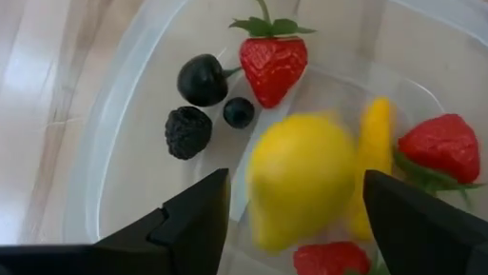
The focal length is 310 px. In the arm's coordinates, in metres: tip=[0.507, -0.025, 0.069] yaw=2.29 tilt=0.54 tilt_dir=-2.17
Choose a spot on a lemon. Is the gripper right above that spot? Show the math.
Lemon: at (301, 183)
Going straight down, the gripper lands at: (299, 182)
Error right in the picture ≈ 0.001 m
Error up in the picture ≈ -0.001 m
Picture right, in the arm's axes = (cos(yaw), sin(yaw)) = (cos(2.29), sin(2.29)) = (-0.659, 0.752)
Picture up, in the arm's axes = (-sin(yaw), cos(yaw)) = (-0.752, -0.659)
Move = error right · picture right + error up · picture up = 0.001 · (-0.659, 0.752) + (-0.001) · (-0.752, -0.659) = (0.000, 0.001) m
New position = tip + move = (0.507, -0.025) + (0.000, 0.001) = (0.507, -0.024) m
Length of the move = √(0.000² + 0.001²) = 0.001 m
Lined up (within 0.02 m)? 0.001 < 0.02, so yes
